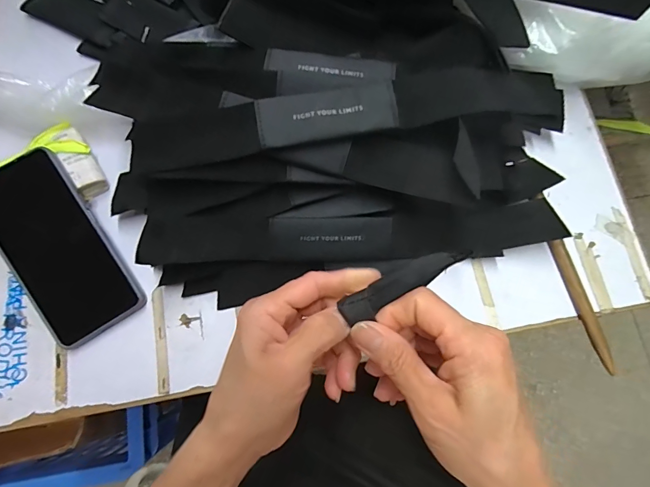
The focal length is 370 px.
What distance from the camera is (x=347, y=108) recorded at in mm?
275

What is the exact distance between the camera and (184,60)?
307mm

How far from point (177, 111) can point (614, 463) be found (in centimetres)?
155.5

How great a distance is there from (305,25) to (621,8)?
243 mm

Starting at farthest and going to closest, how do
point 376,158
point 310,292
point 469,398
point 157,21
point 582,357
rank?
point 582,357 → point 157,21 → point 376,158 → point 310,292 → point 469,398

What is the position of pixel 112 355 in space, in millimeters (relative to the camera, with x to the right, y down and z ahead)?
(-183, 96, 316)

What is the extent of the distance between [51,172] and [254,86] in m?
0.196

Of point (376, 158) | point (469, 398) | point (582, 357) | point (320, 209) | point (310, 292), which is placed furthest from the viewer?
point (582, 357)

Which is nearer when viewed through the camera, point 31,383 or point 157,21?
point 31,383

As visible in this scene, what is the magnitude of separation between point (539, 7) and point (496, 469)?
358 mm

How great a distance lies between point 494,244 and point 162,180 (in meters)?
0.289

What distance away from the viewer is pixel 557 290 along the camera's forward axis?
1.117 ft

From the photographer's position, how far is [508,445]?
17.1 centimetres

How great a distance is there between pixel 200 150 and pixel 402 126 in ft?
0.501

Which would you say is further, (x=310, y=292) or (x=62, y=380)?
(x=62, y=380)

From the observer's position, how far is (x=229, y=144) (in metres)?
0.274

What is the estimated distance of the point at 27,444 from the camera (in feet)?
2.525

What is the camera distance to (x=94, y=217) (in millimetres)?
327

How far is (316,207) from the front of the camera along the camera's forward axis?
316 mm

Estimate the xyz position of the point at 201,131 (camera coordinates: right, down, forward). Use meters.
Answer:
(-0.093, -0.084, 0.276)

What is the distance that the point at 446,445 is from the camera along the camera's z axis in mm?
178

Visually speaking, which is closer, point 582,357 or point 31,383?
point 31,383

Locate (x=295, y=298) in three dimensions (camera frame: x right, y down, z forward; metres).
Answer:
(-0.018, 0.034, 0.226)
